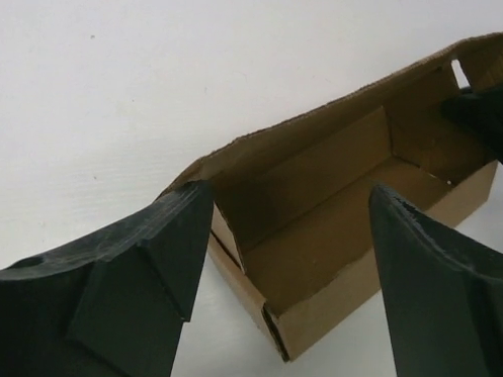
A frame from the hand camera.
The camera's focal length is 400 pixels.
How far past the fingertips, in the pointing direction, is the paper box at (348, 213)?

0.071 m.

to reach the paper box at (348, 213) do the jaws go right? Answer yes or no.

Yes.

